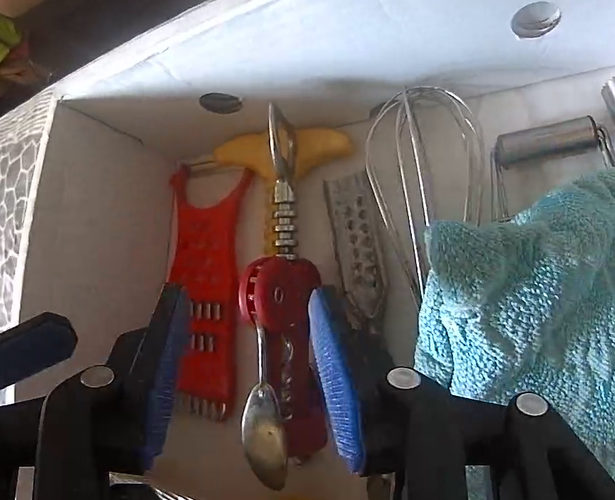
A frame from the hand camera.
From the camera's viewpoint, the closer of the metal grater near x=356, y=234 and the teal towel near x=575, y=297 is the teal towel.
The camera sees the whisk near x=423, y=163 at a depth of 193 millimeters.
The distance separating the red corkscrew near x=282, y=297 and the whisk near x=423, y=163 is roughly 89 millimeters.
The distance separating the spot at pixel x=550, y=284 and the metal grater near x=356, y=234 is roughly 101 millimeters.
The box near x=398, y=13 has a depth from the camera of 133 millimeters.
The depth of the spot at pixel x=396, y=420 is 77 millimeters.
